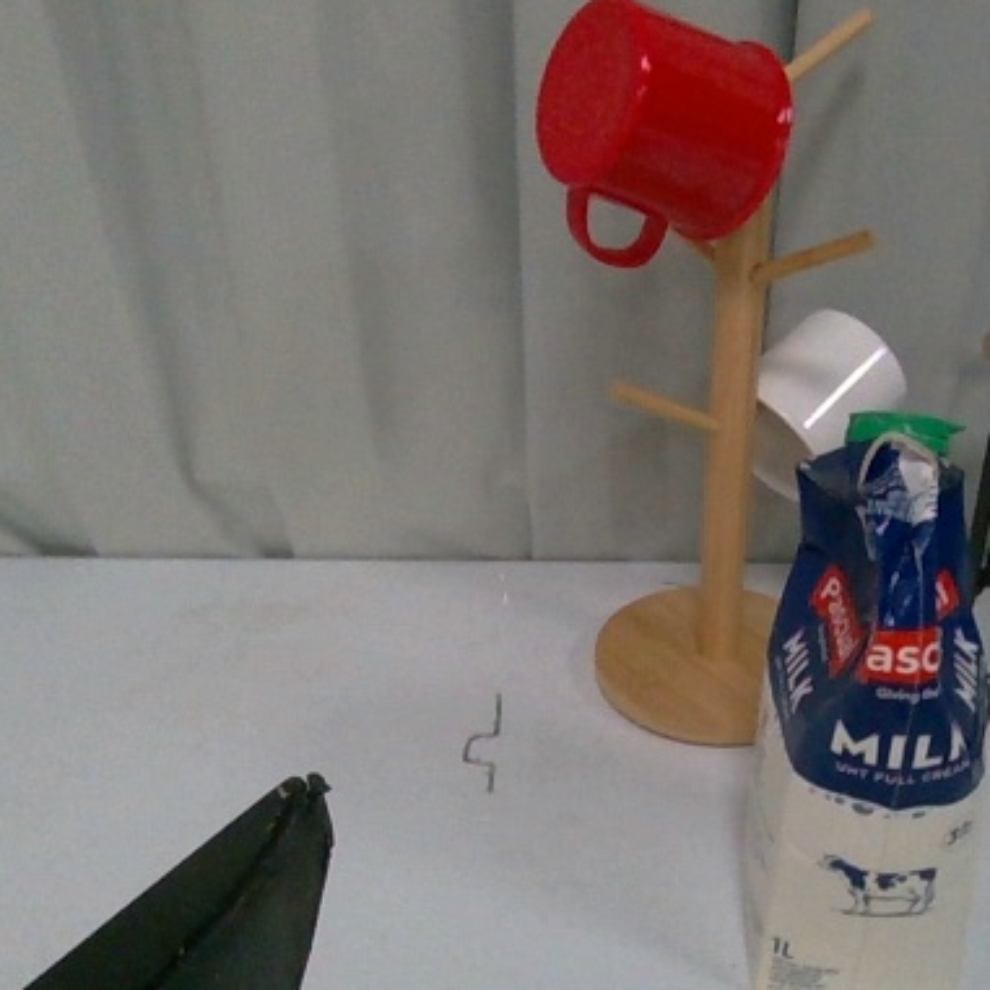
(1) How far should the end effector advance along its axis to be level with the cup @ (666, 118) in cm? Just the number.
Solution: 29.8
